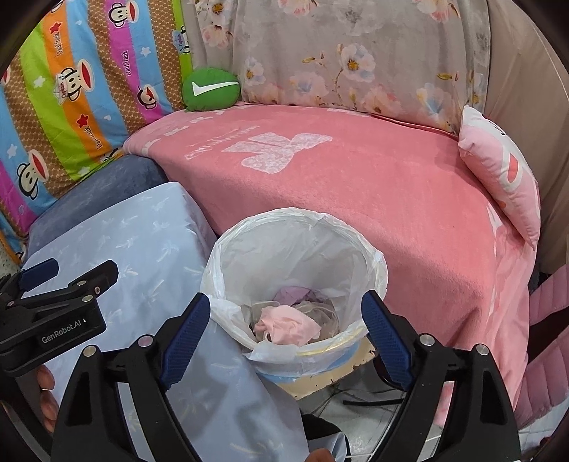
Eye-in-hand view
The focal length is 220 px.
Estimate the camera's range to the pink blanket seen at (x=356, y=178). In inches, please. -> 16.4 in.
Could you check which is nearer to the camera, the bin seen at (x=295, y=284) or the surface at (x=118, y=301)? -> The surface at (x=118, y=301).
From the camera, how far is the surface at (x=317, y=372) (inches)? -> 9.9 in.
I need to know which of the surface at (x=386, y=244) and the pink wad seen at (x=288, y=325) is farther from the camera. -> The pink wad seen at (x=288, y=325).
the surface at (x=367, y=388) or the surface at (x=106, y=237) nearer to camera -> The surface at (x=106, y=237).
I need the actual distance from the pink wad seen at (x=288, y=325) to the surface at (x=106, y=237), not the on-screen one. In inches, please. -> 17.8 in.
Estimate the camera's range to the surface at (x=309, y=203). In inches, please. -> 14.8 in.
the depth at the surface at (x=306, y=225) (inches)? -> 15.2 in.
